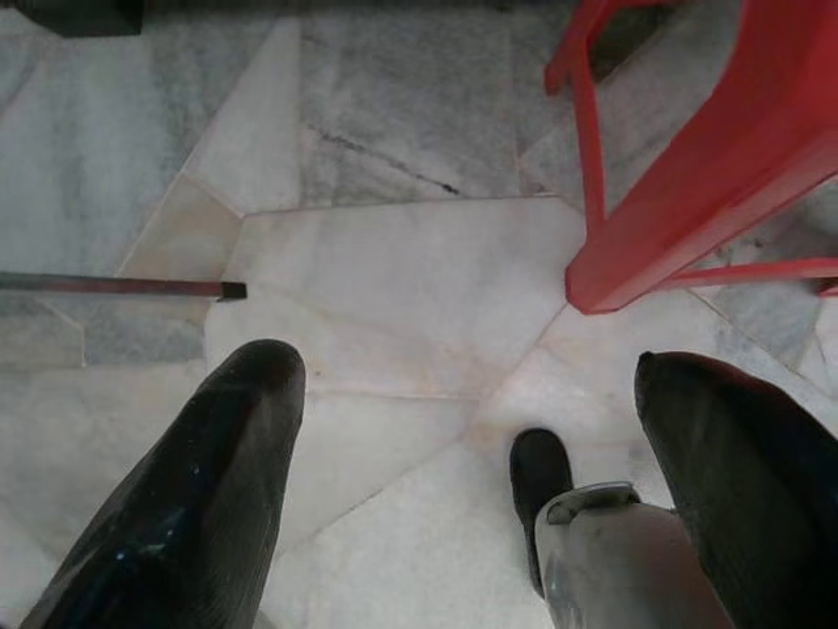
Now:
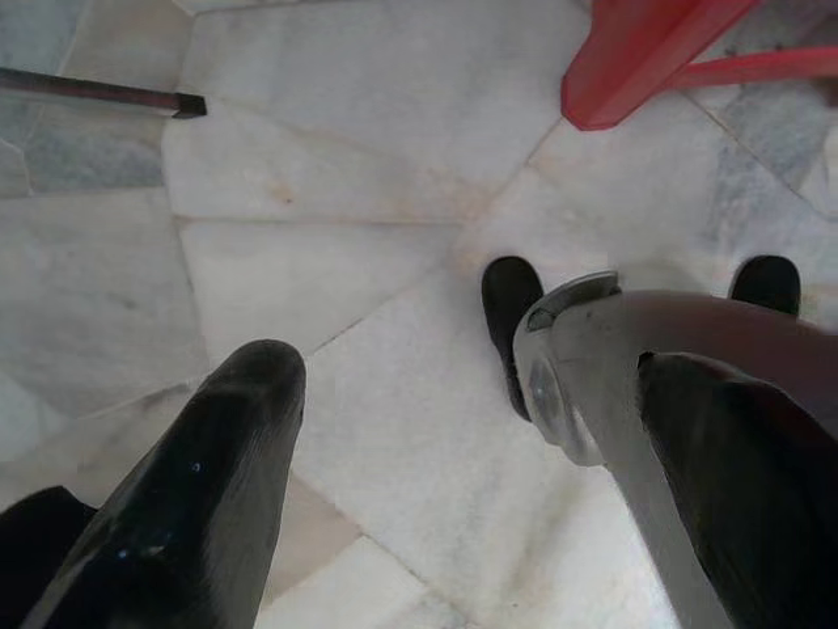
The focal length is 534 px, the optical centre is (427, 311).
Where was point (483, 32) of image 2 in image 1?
[494, 230]
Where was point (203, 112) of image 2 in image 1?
[244, 296]
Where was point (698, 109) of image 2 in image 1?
[692, 296]
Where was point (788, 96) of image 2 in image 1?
[774, 285]
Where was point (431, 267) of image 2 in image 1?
[448, 441]
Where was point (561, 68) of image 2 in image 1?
[564, 260]
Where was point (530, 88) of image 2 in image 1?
[538, 277]
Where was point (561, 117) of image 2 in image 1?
[566, 303]
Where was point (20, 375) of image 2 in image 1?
[45, 541]
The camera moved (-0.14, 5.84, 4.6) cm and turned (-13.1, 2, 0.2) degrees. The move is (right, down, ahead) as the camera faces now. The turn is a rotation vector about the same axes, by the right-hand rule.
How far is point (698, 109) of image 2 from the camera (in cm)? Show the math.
Same point in image 1: (692, 296)
Lens distortion: small
Without the rotation = (692, 296) rotated by (13.1, -2, -0.2) degrees = (677, 171)
Shift in y = 171 − 109 = 62 px
Pixels from centre = 171 − 311 = -140 px
Depth = (focal length × move down − pixels from centre × move ahead) ÷ shift = (534 × 5.84 − (-140) × 4.6) ÷ 62 = (3118.56 − (-644)) ÷ 62 = 3762.56 ÷ 62 = 60.7 cm
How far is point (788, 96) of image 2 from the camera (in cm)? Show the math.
Same point in image 1: (774, 285)
Lens distortion: small
Without the rotation = (774, 285) rotated by (13.1, -2, -0.2) degrees = (760, 160)
Shift in y = 160 − 96 = 64 px
Pixels from centre = 160 − 311 = -151 px
Depth = (focal length × move down − pixels from centre × move ahead) ÷ shift = (534 × 5.84 − (-151) × 4.6) ÷ 64 = (3118.56 − (-694.6)) ÷ 64 = 3813.16 ÷ 64 = 59.6 cm
